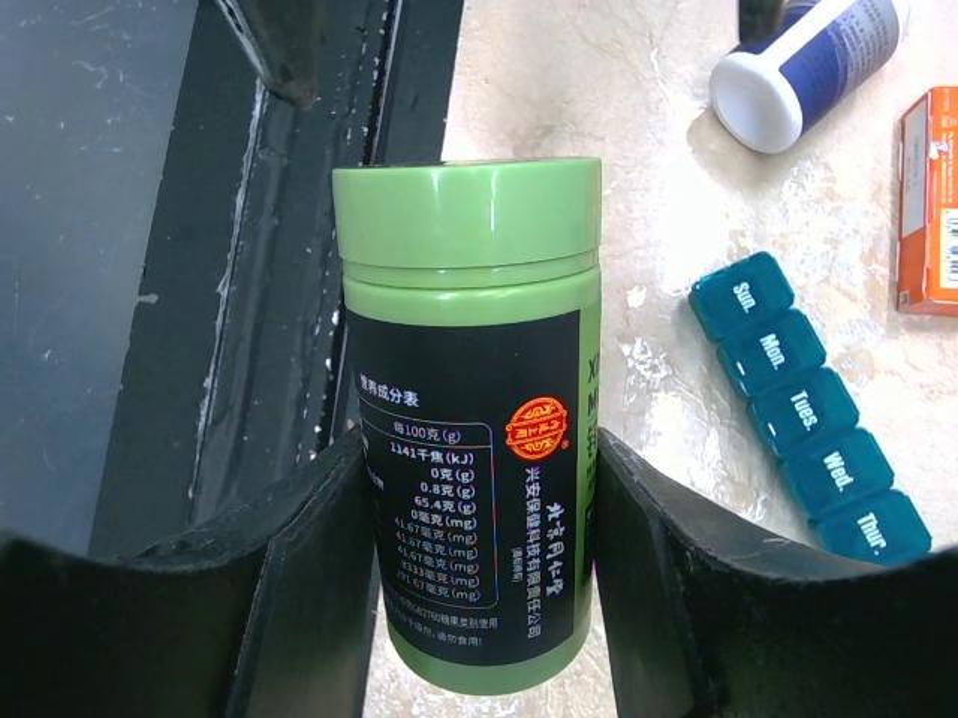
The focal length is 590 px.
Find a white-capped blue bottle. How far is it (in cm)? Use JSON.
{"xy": [773, 89], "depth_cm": 24.5}
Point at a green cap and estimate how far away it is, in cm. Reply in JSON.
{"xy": [457, 216], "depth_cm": 8.8}
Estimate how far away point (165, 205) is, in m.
0.315
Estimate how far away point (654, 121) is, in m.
0.298
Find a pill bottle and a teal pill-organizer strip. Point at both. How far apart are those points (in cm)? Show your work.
Pill bottle: pixel (470, 258), depth ≈ 9.0 cm
Teal pill-organizer strip: pixel (803, 412), depth ≈ 25.1 cm
Gap across the image ≈ 14.2 cm
Depth gap = 25.1 − 9.0 = 16.1 cm
Total distance = √(gap across the image² + depth gap²) = √(14.2² + 16.1²) = 21.5 cm
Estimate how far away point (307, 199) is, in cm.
31.0
